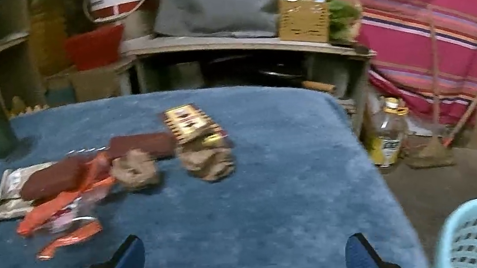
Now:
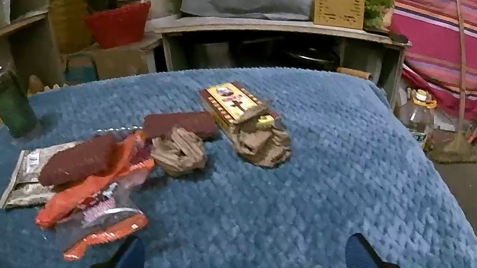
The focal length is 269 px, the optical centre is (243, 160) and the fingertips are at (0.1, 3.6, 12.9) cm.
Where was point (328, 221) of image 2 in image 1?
[259, 228]
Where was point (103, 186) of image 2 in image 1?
[71, 200]
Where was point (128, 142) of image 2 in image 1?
[94, 161]
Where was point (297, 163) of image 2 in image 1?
[239, 177]
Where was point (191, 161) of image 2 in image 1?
[144, 178]
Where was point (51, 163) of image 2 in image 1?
[30, 181]
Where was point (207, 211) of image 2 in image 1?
[156, 220]
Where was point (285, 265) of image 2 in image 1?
[217, 265]
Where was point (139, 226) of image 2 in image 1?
[95, 232]
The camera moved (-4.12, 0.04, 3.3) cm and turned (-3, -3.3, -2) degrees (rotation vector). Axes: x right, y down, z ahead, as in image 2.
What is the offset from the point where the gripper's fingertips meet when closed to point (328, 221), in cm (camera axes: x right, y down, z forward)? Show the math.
Same point in image 1: (259, 228)
Lens distortion: too large to triangulate
Depth by eye ≈ 19.9 cm
Right of the camera ≈ 6.6 cm
Down from the camera ≈ 4.8 cm
Offset = (right, down, depth) − fingertips = (6.6, 4.8, 19.9) − (0.1, 3.6, 12.9) = (6.5, 1.2, 7.0) cm
Is that point where the fingertips would close? no
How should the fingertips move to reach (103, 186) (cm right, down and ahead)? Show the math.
Same point in image 1: (71, 200)
Lens distortion: too large to triangulate
Depth by eye ≈ 21.1 cm
Right of the camera ≈ -12.3 cm
Down from the camera ≈ 2.3 cm
Offset = (right, down, depth) − fingertips = (-12.3, 2.3, 21.1) − (0.1, 3.6, 12.9) = (-12.4, -1.3, 8.2) cm
Is that point where the fingertips would close? no
